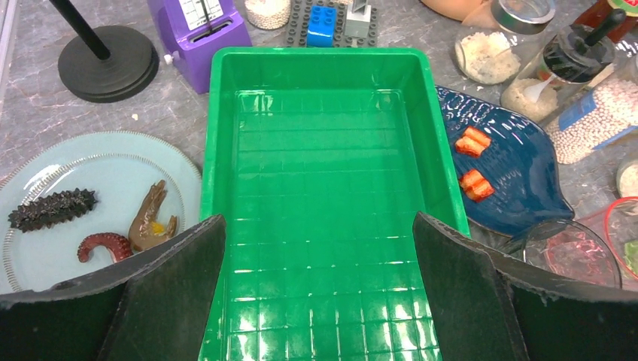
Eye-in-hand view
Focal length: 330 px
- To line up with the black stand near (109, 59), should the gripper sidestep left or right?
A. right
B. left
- B
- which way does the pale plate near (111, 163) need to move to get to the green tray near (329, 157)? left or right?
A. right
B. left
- A
